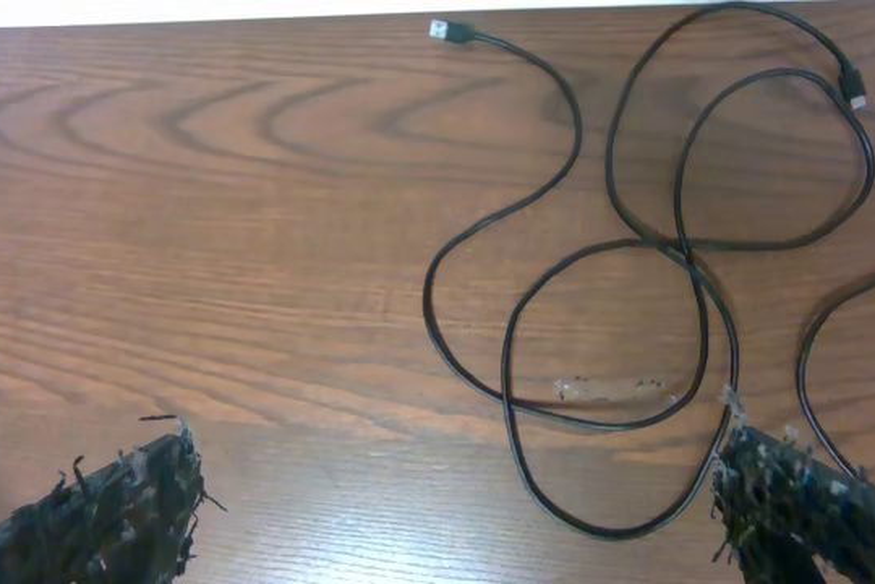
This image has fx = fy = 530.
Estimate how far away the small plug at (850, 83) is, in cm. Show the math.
True span ≈ 2.9 cm
Opposite edges: (845, 70), (861, 108)
Span in the image = √((861 − 845)² + (108 − 70)²) = 41 px
Distance = focal length × true span ÷ span in the image = 530 × 2.9 ÷ 41 = 37.5 cm
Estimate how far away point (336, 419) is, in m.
0.390
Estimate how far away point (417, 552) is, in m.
0.363
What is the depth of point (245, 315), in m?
0.417
